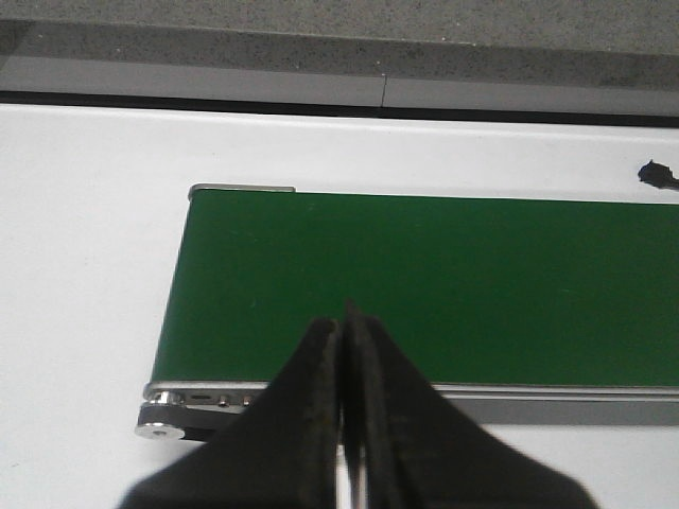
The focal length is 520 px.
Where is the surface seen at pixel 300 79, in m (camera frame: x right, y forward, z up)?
(-0.040, 0.525, 0.155)

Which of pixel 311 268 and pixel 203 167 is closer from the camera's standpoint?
pixel 311 268

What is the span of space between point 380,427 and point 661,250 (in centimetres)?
39.7

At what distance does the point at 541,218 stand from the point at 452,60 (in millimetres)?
191

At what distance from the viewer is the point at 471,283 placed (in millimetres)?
361

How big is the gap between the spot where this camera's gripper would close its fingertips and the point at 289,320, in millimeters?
222

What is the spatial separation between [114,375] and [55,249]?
0.425ft

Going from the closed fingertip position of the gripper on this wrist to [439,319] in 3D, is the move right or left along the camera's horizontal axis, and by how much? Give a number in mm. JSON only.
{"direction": "right", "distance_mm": 65}

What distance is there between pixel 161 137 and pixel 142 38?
3.60 inches

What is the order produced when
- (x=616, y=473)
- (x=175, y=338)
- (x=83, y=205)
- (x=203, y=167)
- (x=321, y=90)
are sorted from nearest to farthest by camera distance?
1. (x=175, y=338)
2. (x=616, y=473)
3. (x=83, y=205)
4. (x=203, y=167)
5. (x=321, y=90)

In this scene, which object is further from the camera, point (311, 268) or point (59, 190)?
point (59, 190)

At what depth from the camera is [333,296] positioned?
0.348 metres

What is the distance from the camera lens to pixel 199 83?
530mm

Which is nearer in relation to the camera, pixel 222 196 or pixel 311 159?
pixel 222 196

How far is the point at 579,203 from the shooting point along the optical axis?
41.1 cm

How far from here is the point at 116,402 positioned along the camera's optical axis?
0.363 meters

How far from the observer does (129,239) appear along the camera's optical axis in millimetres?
446

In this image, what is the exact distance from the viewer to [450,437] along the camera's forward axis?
65mm

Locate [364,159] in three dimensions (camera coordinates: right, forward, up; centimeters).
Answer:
(2.4, 52.3, 7.4)

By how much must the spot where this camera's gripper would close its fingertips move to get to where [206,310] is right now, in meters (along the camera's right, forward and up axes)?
(-0.085, 0.218, -0.016)

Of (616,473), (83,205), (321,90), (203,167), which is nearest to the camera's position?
(616,473)

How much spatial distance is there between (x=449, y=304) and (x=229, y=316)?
5.67 inches

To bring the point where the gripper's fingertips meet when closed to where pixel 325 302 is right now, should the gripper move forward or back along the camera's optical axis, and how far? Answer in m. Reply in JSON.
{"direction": "forward", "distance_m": 0.228}

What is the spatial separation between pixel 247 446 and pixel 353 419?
0.038 meters

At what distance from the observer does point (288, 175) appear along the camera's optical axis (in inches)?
19.79

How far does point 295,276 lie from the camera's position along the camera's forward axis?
35.6 cm

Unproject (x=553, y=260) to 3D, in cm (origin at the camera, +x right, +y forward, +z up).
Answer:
(15.2, 37.7, -1.9)
